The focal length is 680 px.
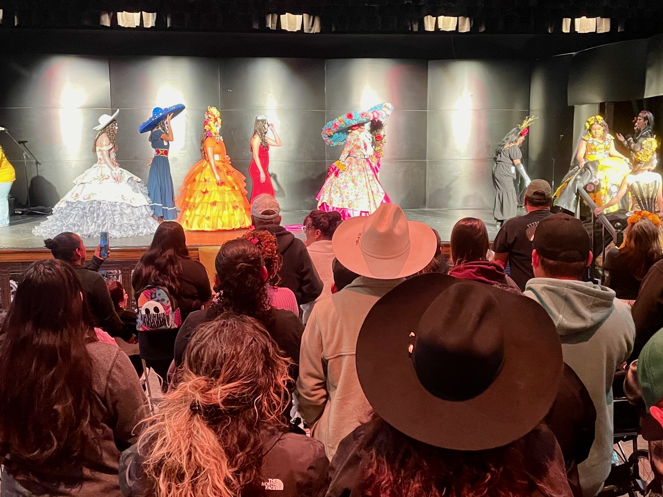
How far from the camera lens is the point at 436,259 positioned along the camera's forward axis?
128 inches

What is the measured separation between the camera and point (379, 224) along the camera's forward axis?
2.33 metres

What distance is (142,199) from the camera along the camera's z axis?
8.60m

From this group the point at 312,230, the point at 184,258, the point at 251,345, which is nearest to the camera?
the point at 251,345

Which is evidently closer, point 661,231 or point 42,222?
point 661,231

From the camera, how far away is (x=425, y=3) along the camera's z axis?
957cm

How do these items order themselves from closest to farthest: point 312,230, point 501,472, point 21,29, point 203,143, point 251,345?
point 501,472 → point 251,345 → point 312,230 → point 203,143 → point 21,29

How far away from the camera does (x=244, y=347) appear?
1.47 metres

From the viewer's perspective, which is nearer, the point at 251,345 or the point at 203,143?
the point at 251,345

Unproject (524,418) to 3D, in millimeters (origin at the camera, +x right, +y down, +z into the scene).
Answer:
(310, 273, 1089)

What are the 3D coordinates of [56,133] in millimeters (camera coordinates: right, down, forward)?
(-4604, -1929, 11379)

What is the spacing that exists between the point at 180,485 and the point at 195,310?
202 centimetres

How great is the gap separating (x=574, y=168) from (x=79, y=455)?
26.6 ft

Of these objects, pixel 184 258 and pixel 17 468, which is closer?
pixel 17 468

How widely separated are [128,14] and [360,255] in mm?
8836

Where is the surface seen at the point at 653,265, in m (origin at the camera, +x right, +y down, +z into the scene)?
(1.29, 0.07, 2.70)

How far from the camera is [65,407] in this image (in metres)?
1.69

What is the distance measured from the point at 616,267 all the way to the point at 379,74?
867 centimetres

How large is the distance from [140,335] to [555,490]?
2.43m

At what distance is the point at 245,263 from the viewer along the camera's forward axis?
2.29 metres

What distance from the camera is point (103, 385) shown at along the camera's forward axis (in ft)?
5.81

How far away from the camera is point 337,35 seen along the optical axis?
440 inches

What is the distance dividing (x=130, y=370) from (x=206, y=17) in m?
9.15
